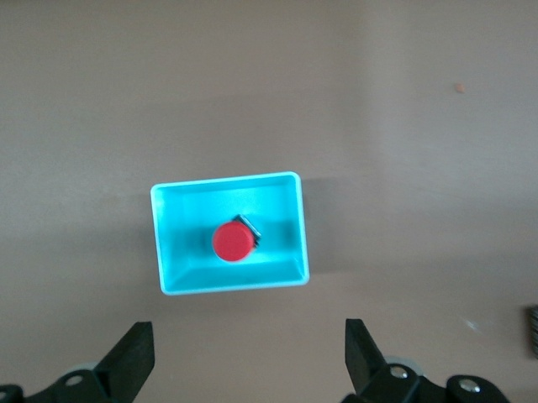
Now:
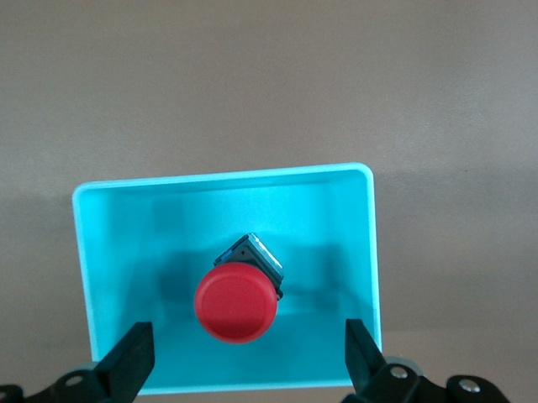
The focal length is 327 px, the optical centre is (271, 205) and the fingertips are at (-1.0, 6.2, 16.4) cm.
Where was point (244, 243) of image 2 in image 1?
[237, 218]
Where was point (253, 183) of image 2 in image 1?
[242, 185]
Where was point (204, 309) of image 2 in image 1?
[217, 244]
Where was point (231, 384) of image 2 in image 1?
[232, 285]
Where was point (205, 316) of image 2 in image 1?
[217, 247]
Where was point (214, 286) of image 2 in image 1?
[222, 232]
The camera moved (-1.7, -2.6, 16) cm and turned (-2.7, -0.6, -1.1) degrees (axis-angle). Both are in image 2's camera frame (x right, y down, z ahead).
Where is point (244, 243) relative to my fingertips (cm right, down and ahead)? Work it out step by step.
Match in image 1: (237, 218)
Lens distortion: small
Corrected for the turn = (237, 218) rotated by (2.7, 0.6, 1.1) degrees = (240, 202)
Disparity in y = 202 - 243 = -41 px
Pixels from centre = 202 - 205 = -3 px
Depth = (focal length * move down - pixels from centre * move ahead) / disparity = (327 * (-2.6) - (-3) * 16) / (-41) = (-850.2 - (-48)) / (-41) = -802.2 / (-41) = 19.6 cm
Right of the camera = (x - centre x) * depth / focal length = (244 - 271) * 19.6 / 327 = -1.6 cm
Down from the camera = (y - centre y) * depth / focal length = (243 - 205) * 19.6 / 327 = 2.3 cm
From the fingertips = (right, down, depth) - fingertips = (-1.6, 2.3, 19.6) - (-1.0, 6.2, 16.4) = (-0.6, -3.9, 3.2) cm
Would closing now pinch that exact spot? no
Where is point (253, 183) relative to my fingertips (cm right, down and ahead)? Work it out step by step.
Match in image 1: (242, 185)
Lens distortion: small, but the point shifts too little to triangulate reliably
Estimated depth ≈ 19.3 cm
Right of the camera = (x - centre x) * depth / focal length = (253 - 271) * 19.3 / 327 = -1.1 cm
Down from the camera = (y - centre y) * depth / focal length = (183 - 205) * 19.3 / 327 = -1.3 cm
From the fingertips = (right, down, depth) - fingertips = (-1.1, -1.3, 19.3) - (-1.0, 6.2, 16.4) = (-0.1, -7.5, 2.9) cm
Would closing now pinch that exact spot? no
